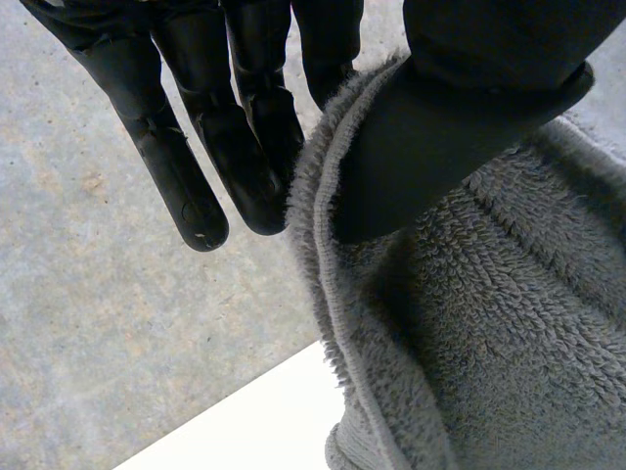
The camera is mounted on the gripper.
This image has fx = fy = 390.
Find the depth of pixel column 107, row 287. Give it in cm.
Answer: 60.1 cm
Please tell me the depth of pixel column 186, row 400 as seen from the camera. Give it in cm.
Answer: 62.4 cm
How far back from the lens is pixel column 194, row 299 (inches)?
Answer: 25.0 in
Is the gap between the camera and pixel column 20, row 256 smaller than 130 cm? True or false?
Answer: true
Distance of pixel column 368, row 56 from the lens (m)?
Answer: 0.753 m
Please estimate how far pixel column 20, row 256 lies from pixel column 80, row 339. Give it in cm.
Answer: 15.4 cm
